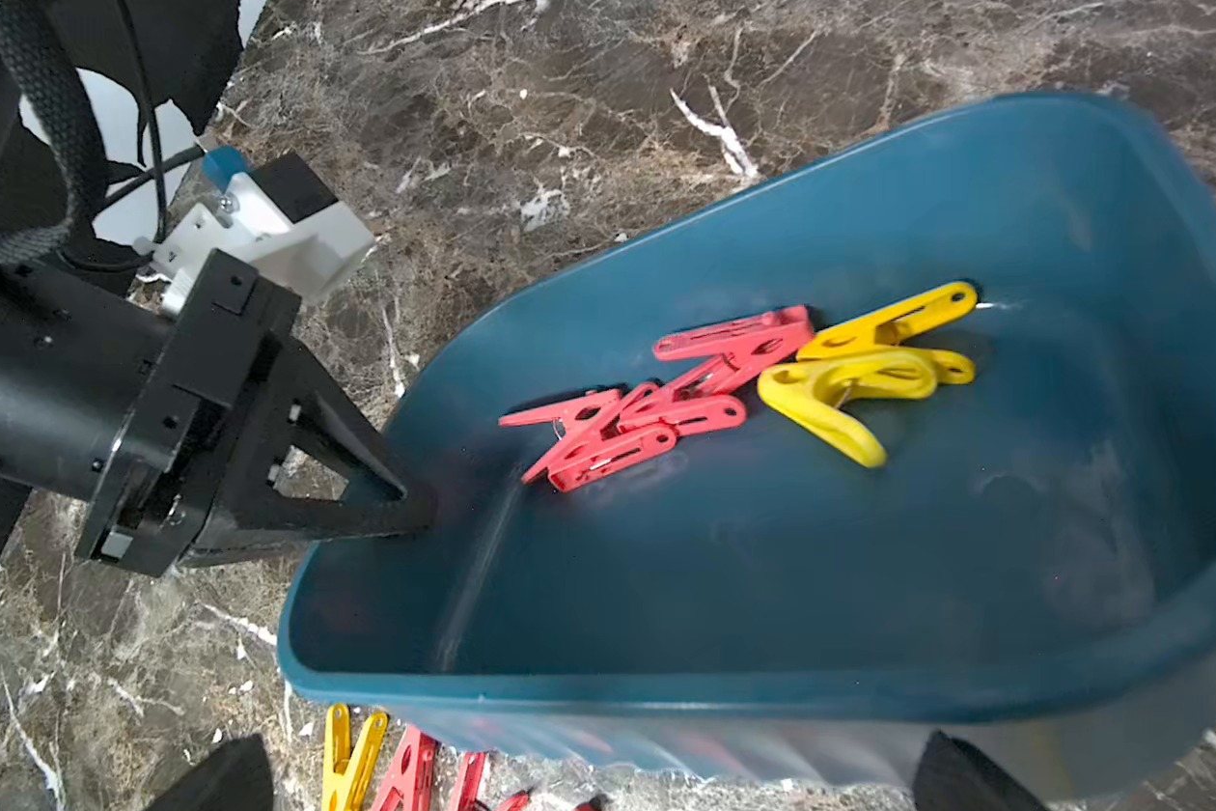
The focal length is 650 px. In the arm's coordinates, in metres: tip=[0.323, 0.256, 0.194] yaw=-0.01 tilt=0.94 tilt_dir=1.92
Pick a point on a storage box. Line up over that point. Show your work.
Storage box: pixel (1124, 221)
Where the gripper would land: (801, 720)
Offset right in the image ≈ 0.103 m
Offset up in the image ≈ 0.103 m
Image right, in the arm's axes = (cos(yaw), sin(yaw)) = (cos(-0.01), sin(-0.01)) = (1.000, -0.010)
Image up, in the arm's axes = (-sin(yaw), cos(yaw)) = (0.010, 1.000)
Move = offset right × image right + offset up × image up = 0.103 × (1.000, -0.010) + 0.103 × (0.010, 1.000) = (0.104, 0.102) m
New position = tip + move = (0.323, 0.256) + (0.104, 0.102) = (0.427, 0.358) m
Length of the move = √(0.104² + 0.102²) = 0.146 m
Lined up before the move (within 0.02 m)? 0.146 ≥ 0.02, so no
